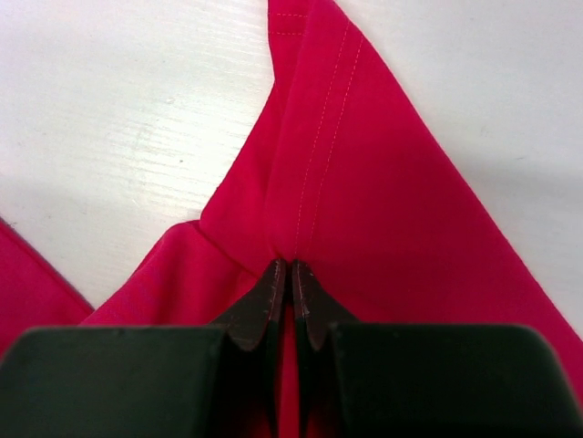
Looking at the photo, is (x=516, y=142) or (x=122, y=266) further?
(x=122, y=266)

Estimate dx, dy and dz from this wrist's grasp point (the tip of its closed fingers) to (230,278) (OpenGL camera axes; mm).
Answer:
(-25, -6, -7)

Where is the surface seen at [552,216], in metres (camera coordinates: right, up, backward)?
(0.110, 0.000, -0.147)

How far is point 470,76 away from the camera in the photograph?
0.147 m

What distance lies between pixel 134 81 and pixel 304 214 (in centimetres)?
9.8

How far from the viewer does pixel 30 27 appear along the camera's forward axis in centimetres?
16.5

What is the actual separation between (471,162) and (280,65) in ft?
0.297

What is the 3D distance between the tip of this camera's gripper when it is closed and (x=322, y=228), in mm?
22

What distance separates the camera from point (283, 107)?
153mm

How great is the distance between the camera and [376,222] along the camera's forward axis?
0.484 feet

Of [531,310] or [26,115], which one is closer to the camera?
[531,310]

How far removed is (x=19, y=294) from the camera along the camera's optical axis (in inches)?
6.62

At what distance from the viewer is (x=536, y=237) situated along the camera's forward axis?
14.8cm

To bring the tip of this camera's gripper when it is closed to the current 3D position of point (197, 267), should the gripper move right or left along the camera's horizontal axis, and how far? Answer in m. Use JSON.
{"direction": "left", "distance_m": 0.039}

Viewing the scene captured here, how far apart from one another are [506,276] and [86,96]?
0.650 feet

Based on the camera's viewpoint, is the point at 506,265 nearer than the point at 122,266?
Yes

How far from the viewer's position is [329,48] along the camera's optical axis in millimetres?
148

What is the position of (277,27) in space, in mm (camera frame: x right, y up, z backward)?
(-5, 80, -151)

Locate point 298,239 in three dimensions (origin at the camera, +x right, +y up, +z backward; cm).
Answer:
(0.4, -0.9, -15.0)

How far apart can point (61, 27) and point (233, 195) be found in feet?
0.371

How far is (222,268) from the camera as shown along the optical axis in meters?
0.155

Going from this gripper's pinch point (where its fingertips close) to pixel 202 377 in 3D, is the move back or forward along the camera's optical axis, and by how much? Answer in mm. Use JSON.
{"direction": "back", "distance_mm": 114}

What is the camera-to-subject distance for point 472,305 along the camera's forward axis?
144 mm

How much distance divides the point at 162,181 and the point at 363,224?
91 millimetres

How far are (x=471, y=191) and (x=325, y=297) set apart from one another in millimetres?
84
